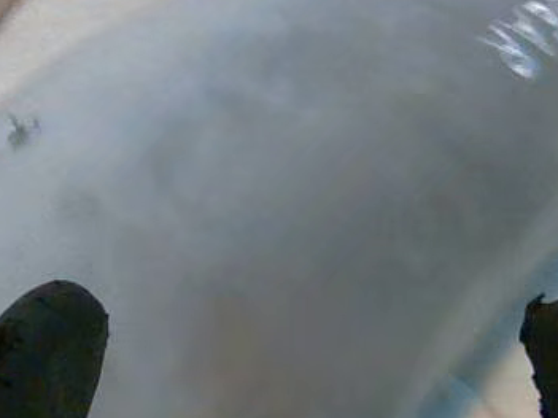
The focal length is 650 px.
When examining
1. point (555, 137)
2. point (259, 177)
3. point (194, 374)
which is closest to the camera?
point (194, 374)

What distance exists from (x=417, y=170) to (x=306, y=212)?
39mm

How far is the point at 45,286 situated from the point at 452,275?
0.13 m

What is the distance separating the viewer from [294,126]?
0.644 ft

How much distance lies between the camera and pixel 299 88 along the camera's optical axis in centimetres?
20.8

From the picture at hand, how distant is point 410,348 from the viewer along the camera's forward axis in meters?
0.17

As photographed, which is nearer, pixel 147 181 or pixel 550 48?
pixel 147 181

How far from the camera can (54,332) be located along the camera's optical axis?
0.09 meters

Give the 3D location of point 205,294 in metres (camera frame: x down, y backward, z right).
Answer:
(0.022, -0.162, -0.019)

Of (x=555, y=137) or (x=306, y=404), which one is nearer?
(x=306, y=404)

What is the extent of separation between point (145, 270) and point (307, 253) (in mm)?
43

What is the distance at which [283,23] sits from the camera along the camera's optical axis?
9.17 inches

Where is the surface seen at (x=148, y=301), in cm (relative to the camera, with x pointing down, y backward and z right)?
(2.3, -16.1, -3.3)

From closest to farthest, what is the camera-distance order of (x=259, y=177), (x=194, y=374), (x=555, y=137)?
(x=194, y=374)
(x=259, y=177)
(x=555, y=137)

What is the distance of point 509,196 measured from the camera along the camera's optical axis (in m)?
0.21

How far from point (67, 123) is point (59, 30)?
1.657 ft

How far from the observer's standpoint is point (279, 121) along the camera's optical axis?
198 millimetres

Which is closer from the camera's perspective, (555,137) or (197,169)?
(197,169)

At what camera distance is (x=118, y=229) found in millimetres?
176

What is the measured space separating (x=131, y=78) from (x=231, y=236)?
8.0cm

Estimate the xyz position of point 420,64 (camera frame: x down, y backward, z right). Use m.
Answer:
(-0.048, -0.220, 0.047)

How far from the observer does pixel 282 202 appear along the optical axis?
17.9 centimetres

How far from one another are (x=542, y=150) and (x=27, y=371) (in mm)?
196
